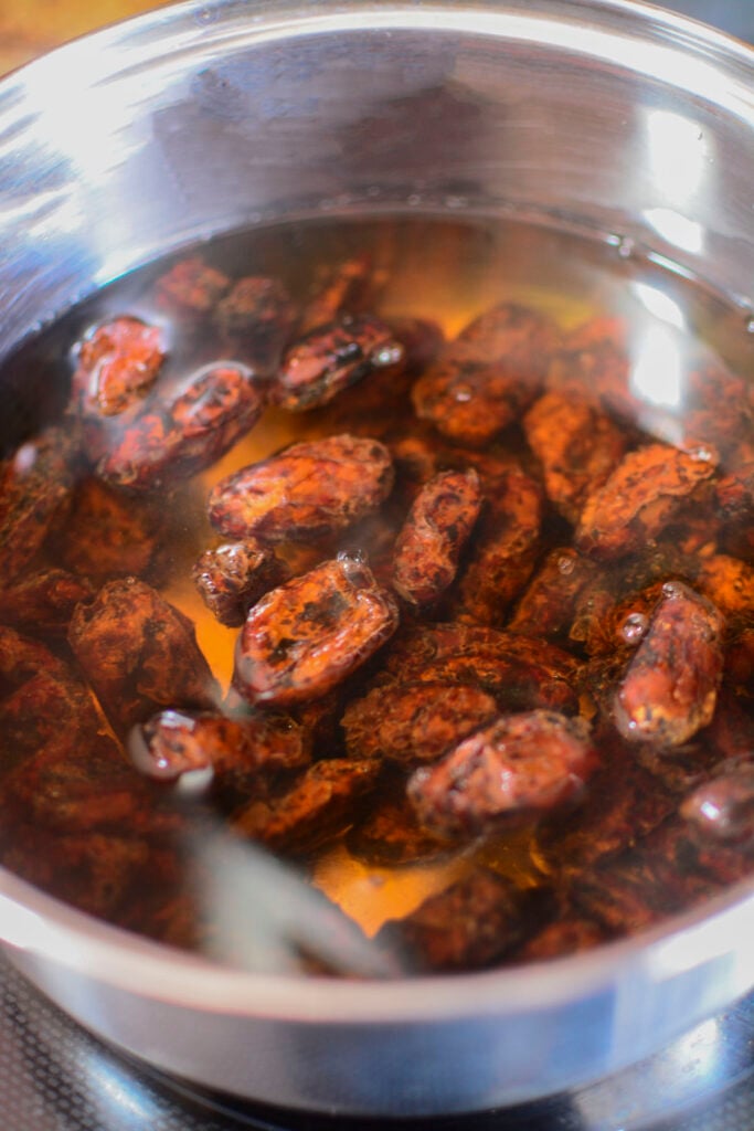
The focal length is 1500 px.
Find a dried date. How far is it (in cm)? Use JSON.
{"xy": [304, 489], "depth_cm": 28.5}
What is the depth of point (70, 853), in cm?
24.4
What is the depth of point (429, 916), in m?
0.234
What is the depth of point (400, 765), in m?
0.254
